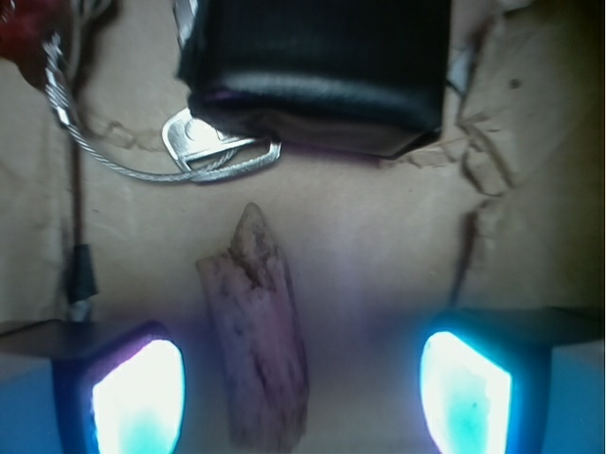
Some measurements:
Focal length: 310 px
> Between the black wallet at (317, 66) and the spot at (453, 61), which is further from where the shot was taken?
the spot at (453, 61)
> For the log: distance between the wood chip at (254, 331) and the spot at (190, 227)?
32 mm
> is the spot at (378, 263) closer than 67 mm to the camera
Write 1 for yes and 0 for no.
0
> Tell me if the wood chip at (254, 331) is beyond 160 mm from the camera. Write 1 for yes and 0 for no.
0
